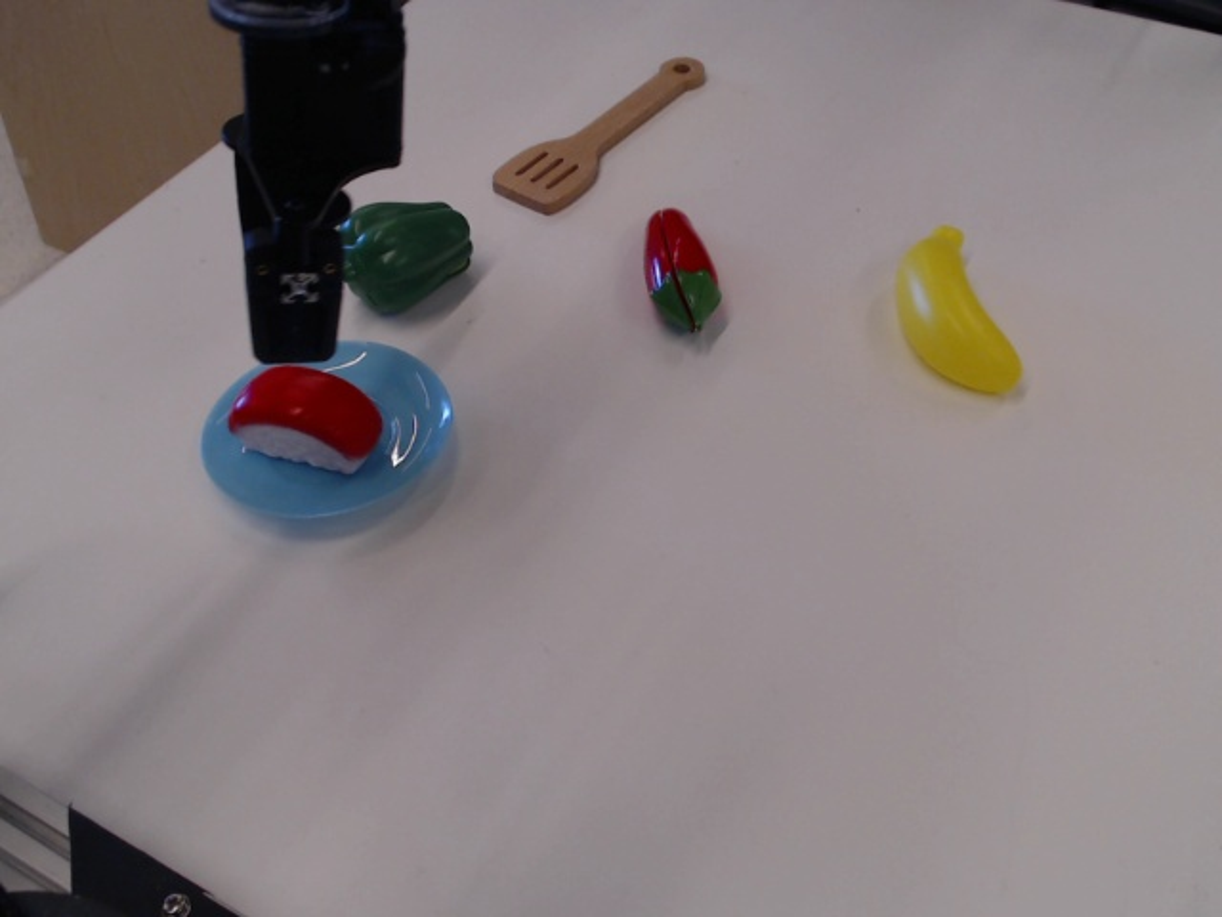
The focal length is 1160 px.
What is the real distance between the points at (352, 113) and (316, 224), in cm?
4.2
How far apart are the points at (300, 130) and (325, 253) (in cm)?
3.8
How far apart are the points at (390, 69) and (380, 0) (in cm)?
2.1
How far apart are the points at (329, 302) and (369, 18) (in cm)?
8.5
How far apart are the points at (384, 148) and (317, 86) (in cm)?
2.9
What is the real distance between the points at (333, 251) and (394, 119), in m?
0.045
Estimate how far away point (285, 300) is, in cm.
35.6
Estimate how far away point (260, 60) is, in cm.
33.1
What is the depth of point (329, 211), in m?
0.338
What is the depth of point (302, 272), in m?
0.344
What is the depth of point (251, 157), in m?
0.355
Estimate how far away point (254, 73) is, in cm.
33.3
